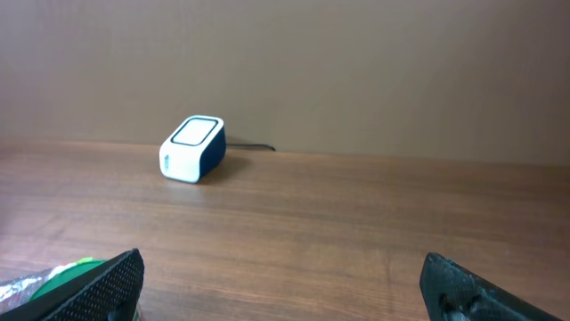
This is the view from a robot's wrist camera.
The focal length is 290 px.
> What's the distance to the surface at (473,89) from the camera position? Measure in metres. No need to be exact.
0.53 metres from the camera.
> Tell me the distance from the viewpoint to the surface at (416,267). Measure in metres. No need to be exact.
Looks like 0.34 metres.
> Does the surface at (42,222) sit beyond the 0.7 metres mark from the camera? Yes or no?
no
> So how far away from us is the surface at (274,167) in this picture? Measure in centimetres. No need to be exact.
Estimated at 58 centimetres.
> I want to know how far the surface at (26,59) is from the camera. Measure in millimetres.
I'd estimate 648 millimetres.
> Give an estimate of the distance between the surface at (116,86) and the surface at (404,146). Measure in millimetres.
Estimated: 643 millimetres.
